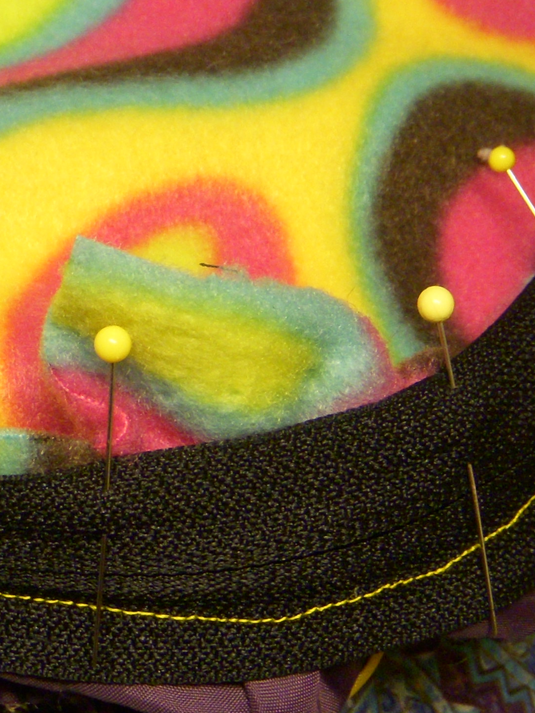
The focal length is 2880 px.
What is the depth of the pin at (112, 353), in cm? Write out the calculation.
Edge pixels: (101, 328), (97, 661)
Real span ≈ 4.2 cm
Span in pixels = √((101 - 97)² + (661 - 328)²) = 333 px
Depth = focal length · real span / span in pixels = 2880 · 4.2 / 333 = 36.3 cm
